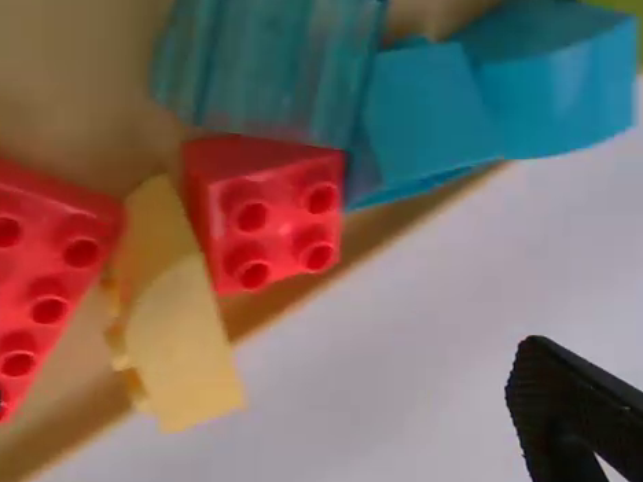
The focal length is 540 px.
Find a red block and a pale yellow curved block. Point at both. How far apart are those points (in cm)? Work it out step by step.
Red block: at (268, 213), depth ≈ 11.8 cm
Pale yellow curved block: at (179, 335), depth ≈ 11.4 cm
Gap across the image ≈ 3.2 cm
Depth gap = 11.8 - 11.4 = 0.4 cm
Total distance = √(gap across the image² + depth gap²) = √(3.2² + 0.4²) = 3.2 cm
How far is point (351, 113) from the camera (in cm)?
11.2
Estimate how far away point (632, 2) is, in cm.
13.4
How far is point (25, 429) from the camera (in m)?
0.152
